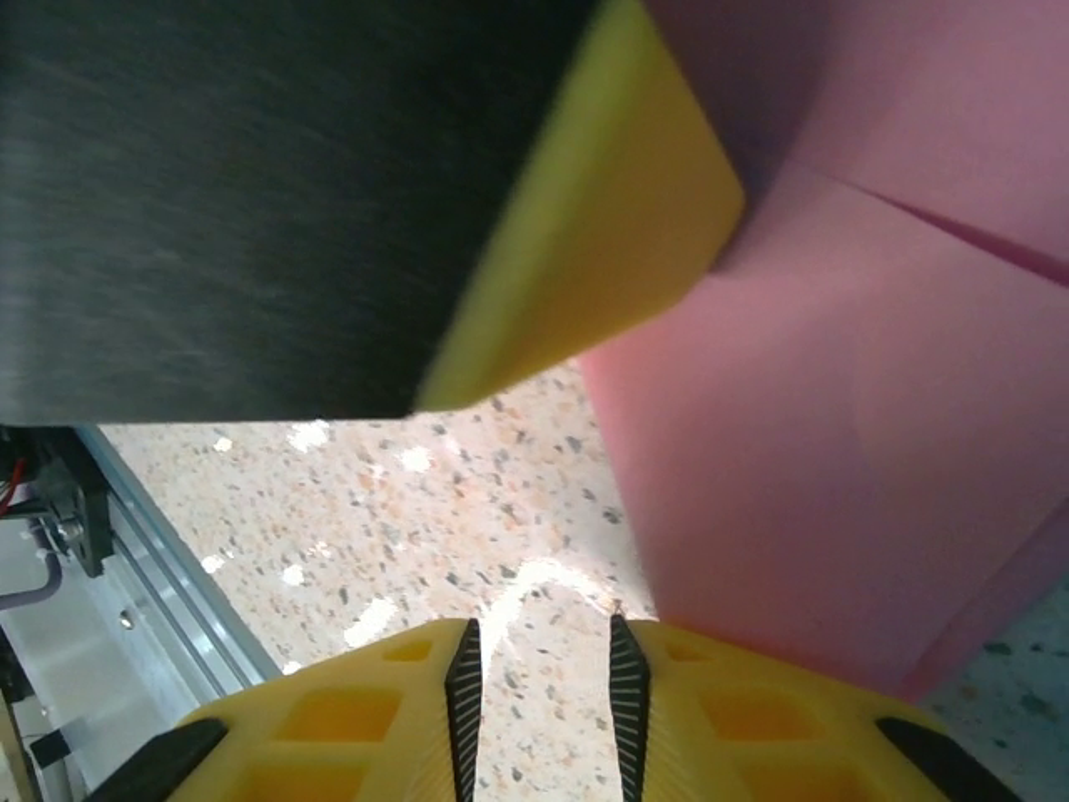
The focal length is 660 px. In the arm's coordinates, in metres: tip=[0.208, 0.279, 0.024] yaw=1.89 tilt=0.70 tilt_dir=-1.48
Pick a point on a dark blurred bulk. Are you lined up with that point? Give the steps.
Dark blurred bulk: pixel (219, 201)
Going straight down, the gripper lands at: (615, 594)
Error right in the image ≈ 0.006 m, ignoring height (the point only appears left of the landing spot because of the viewpoint)
Error up in the image ≈ 0.061 m
Image right, in the arm's axes = (cos(yaw), sin(yaw)) = (cos(1.89), sin(1.89)) = (-0.314, 0.949)
Image up, in the arm's axes = (-sin(yaw), cos(yaw)) = (-0.949, -0.314)
Move = error right * image right + error up * image up = 0.006 * (-0.314, 0.949) + 0.061 * (-0.949, -0.314) = (-0.060, -0.013) m
Goal = tip + move = (0.208, 0.279) + (-0.060, -0.013) = (0.148, 0.266) m
Distance to move = sqrt((-0.060)^2 + (-0.013)^2) = 0.061 m
Lined up (within 0.02 m)? 0.061 >= 0.02, so no
